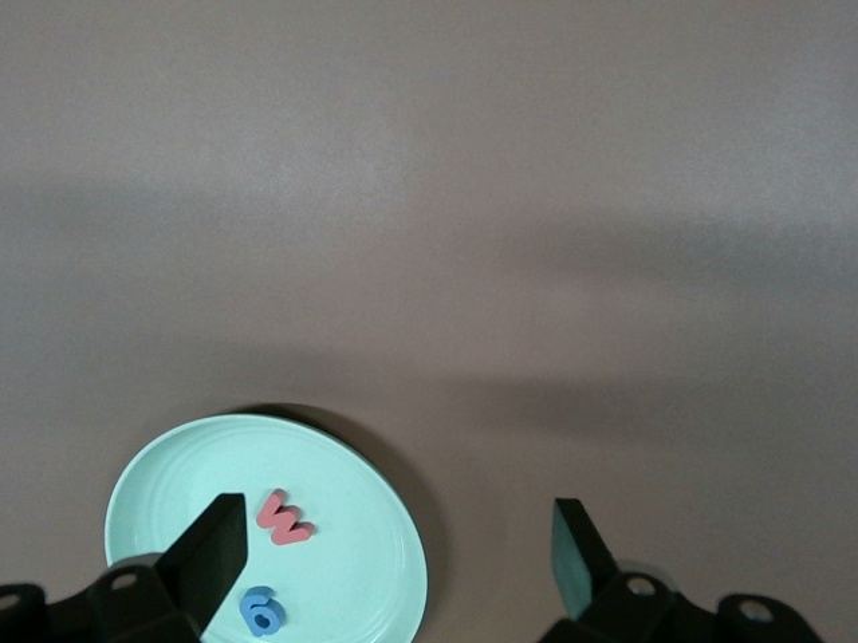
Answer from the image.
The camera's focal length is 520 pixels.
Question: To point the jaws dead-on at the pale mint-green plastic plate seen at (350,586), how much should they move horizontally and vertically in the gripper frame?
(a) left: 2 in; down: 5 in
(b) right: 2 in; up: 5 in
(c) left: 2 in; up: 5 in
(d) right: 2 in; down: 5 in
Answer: (a) left: 2 in; down: 5 in

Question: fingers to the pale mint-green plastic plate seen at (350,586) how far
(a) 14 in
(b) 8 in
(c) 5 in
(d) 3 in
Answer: (b) 8 in

